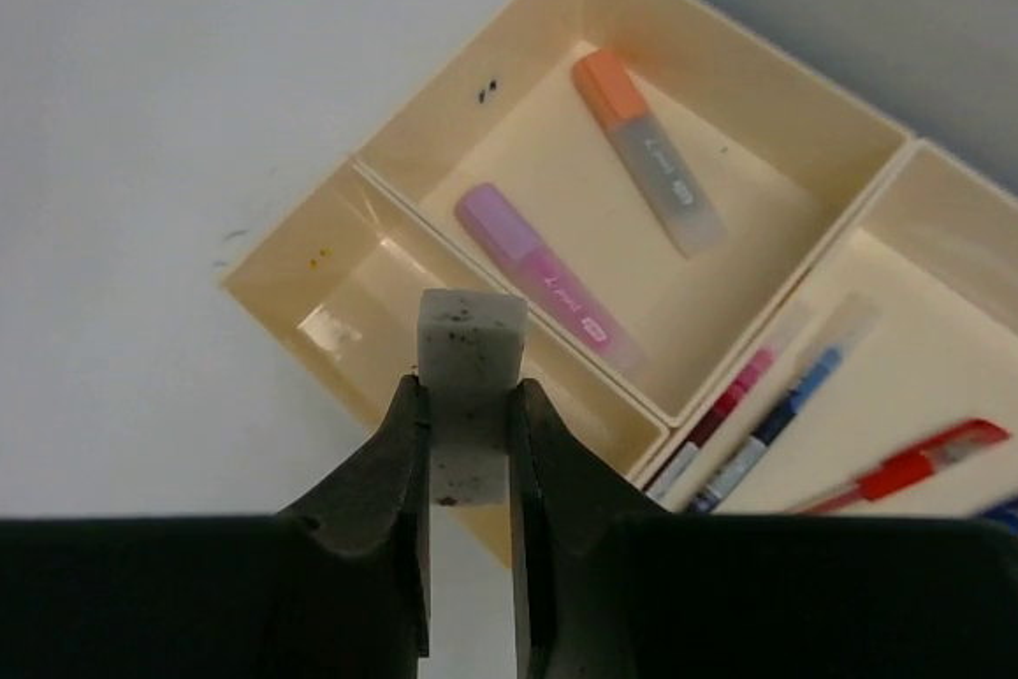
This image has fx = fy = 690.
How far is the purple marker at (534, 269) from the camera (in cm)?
32.3
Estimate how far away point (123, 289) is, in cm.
35.2
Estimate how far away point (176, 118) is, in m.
0.382
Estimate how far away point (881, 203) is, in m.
0.299
